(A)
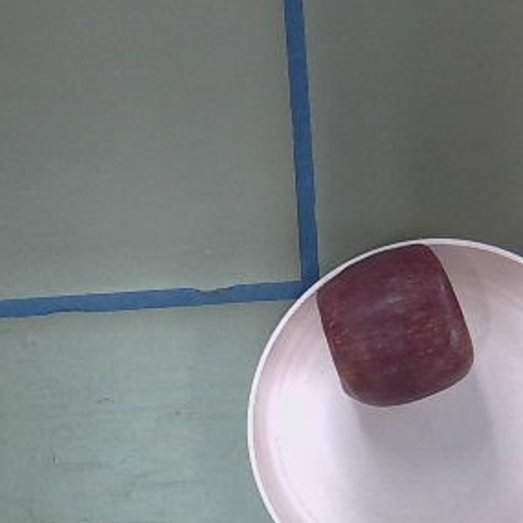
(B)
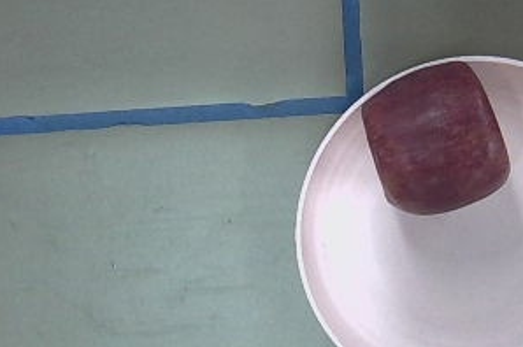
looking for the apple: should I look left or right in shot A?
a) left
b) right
b)

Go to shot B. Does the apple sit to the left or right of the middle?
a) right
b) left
a)

